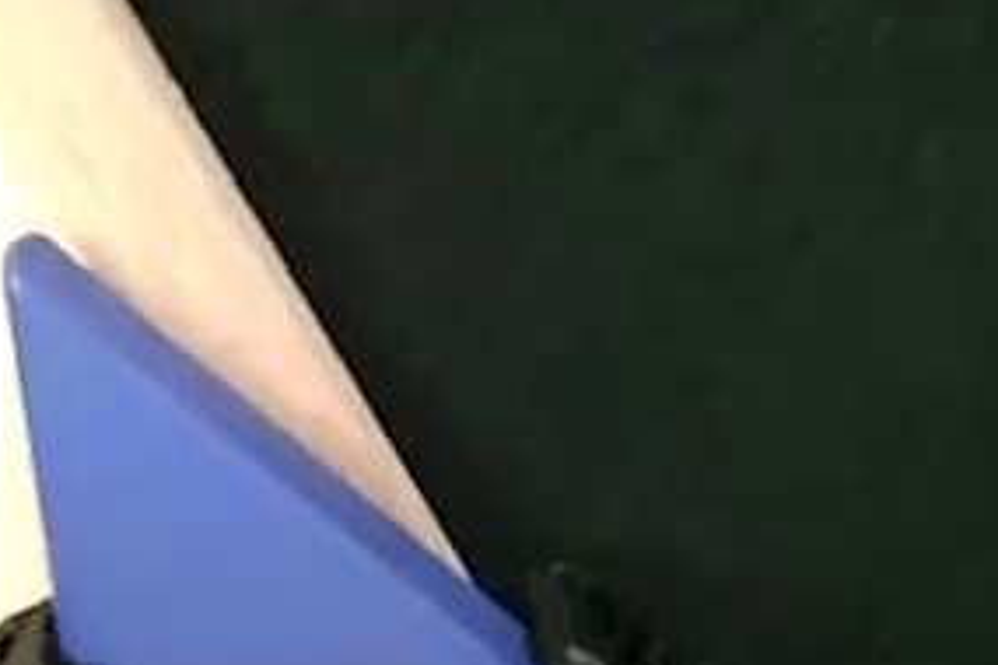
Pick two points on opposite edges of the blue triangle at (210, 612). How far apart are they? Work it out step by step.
Physical span ≈ 3.0 cm
Endpoints: (62, 637), (456, 572)
Apparent span = sqrt((456 - 62)^2 + (637 - 572)^2) = 399 px
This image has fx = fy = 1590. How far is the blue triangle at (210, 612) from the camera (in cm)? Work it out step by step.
Depth = focal length * physical span / apparent span = 1590 * 3.0 / 399 = 12.0 cm
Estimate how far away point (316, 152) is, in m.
0.115
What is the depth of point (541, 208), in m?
0.117
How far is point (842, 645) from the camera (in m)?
0.133
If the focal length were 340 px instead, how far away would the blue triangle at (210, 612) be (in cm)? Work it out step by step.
Depth = focal length * physical span / apparent span = 340 * 3.0 / 399 = 2.6 cm
